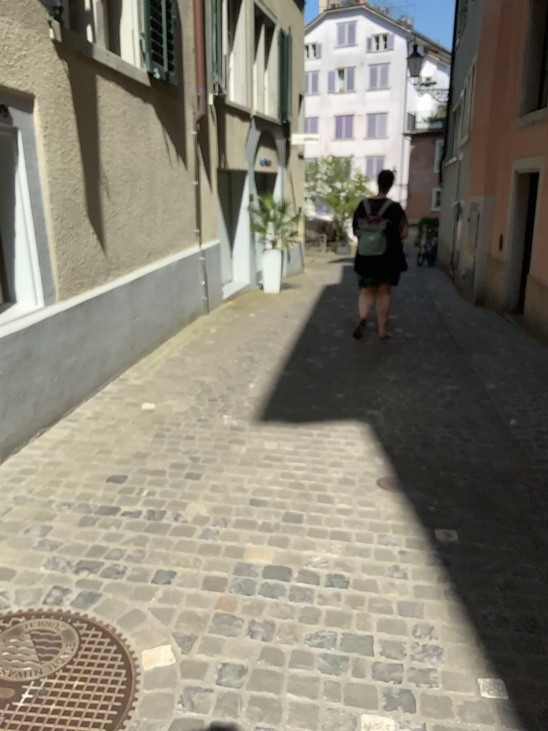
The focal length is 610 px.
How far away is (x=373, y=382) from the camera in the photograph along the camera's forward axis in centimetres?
463

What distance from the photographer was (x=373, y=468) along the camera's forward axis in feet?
10.3

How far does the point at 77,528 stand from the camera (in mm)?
2475

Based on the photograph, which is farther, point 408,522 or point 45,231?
point 45,231

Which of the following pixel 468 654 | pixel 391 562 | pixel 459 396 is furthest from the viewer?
pixel 459 396

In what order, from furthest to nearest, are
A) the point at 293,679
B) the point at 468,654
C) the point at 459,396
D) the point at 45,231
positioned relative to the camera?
1. the point at 459,396
2. the point at 45,231
3. the point at 468,654
4. the point at 293,679

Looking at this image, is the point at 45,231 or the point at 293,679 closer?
the point at 293,679

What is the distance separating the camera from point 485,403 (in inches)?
166

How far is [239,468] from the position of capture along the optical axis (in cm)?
310

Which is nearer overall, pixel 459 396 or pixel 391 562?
pixel 391 562

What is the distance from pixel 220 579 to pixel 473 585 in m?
0.91

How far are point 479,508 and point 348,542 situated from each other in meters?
0.70

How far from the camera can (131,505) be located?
2.68 metres

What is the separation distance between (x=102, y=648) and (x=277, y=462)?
4.86ft

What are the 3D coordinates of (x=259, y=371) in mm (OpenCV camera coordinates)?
(-123, 63, 4910)

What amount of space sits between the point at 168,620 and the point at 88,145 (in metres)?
3.32

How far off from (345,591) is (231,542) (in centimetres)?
51

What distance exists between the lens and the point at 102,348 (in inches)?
174

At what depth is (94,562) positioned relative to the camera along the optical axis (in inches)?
88.9

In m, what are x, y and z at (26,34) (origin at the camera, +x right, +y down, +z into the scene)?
(-1.36, -1.80, 3.35)

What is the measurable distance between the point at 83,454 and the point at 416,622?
75.7 inches

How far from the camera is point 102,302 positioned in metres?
4.45

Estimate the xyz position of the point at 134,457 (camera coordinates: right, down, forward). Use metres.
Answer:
(-0.73, 0.49, 3.19)
